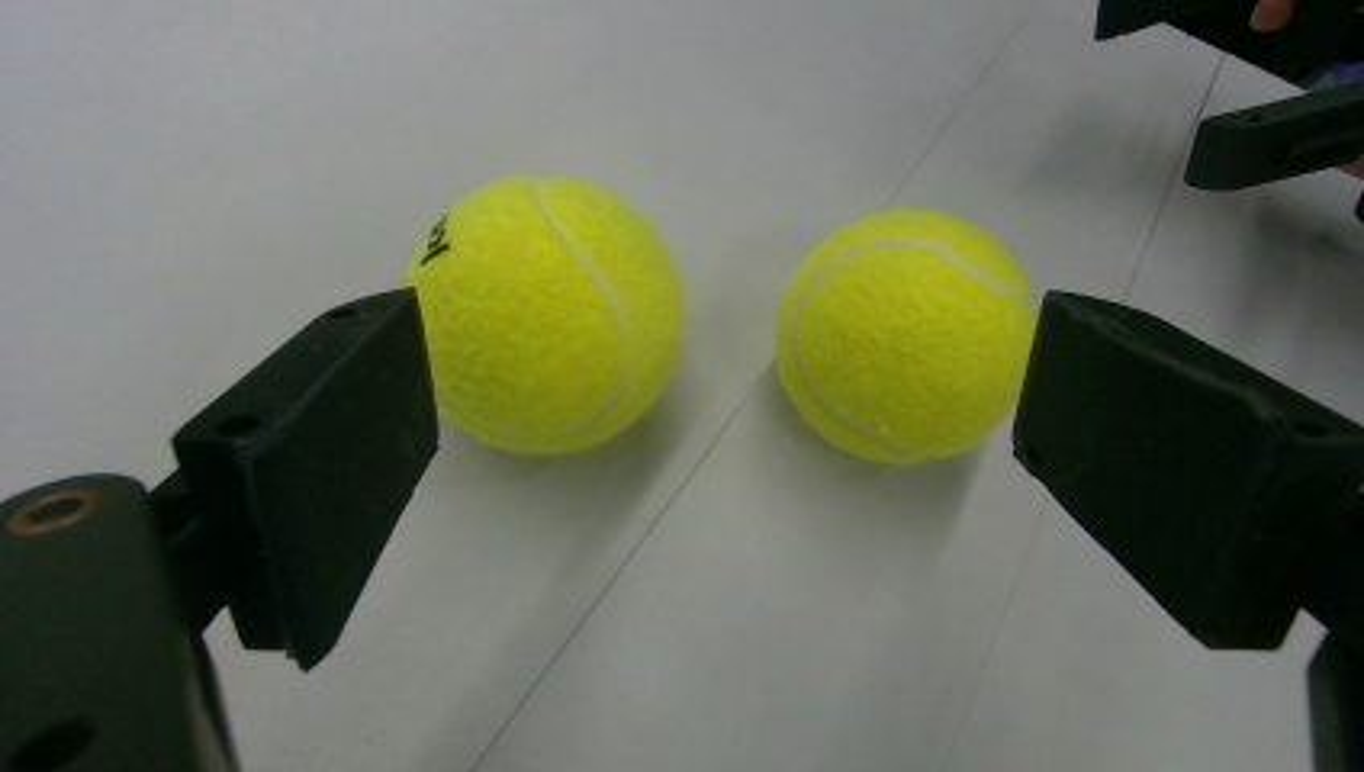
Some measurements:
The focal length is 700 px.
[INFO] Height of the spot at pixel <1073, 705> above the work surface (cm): 0
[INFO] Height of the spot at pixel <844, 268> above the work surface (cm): 5
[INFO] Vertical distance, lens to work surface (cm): 18
